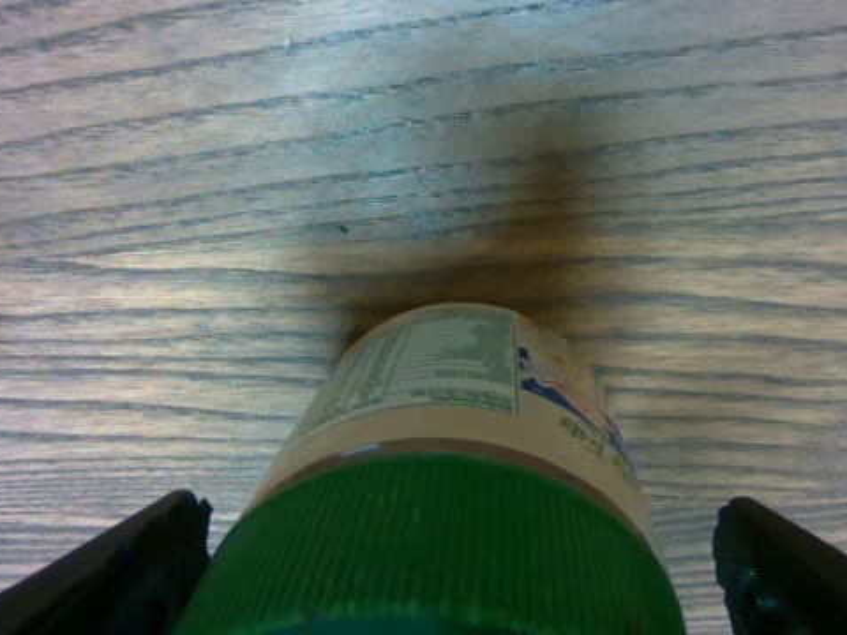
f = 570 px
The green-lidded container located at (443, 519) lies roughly 1.5 in from the fingertips.
